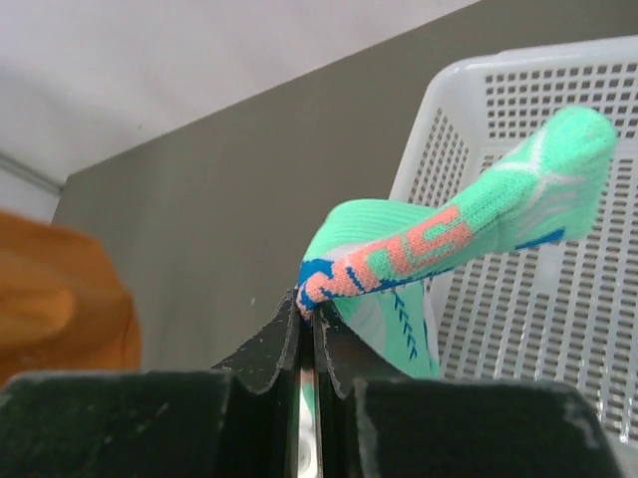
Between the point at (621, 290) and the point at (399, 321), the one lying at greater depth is the point at (621, 290).
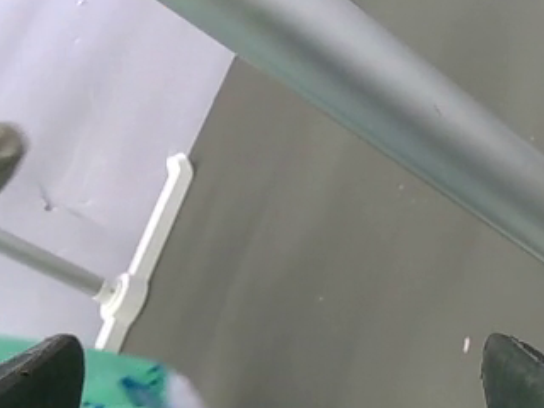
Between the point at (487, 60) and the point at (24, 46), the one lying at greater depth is the point at (24, 46).
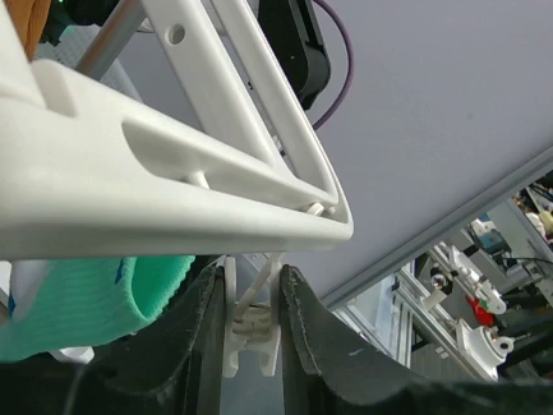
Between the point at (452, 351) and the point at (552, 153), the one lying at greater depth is the point at (452, 351).
